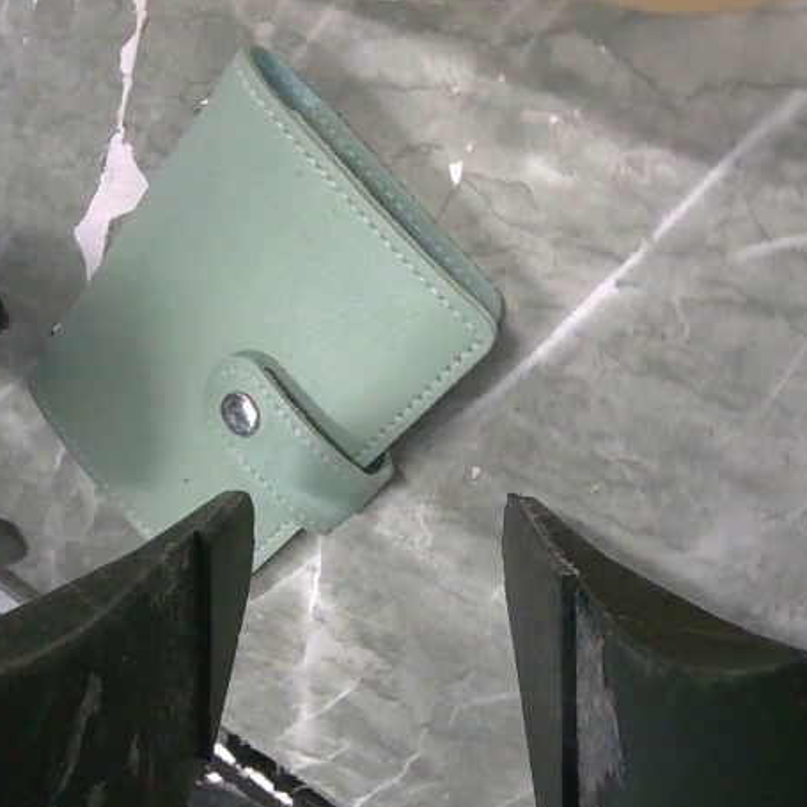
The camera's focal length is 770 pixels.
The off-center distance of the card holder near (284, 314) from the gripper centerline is 1.9 centimetres left.
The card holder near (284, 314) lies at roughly 15.6 centimetres from the camera.
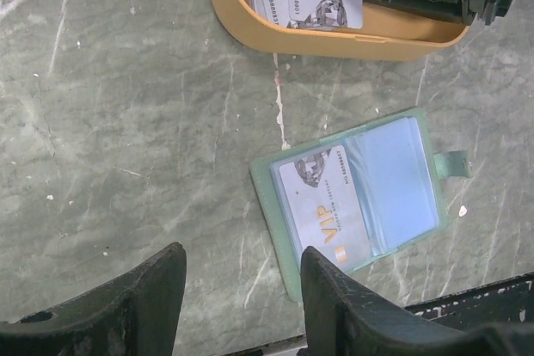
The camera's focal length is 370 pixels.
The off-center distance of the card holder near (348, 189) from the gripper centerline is 7.1 centimetres right.
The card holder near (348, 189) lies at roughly 27.1 centimetres from the camera.
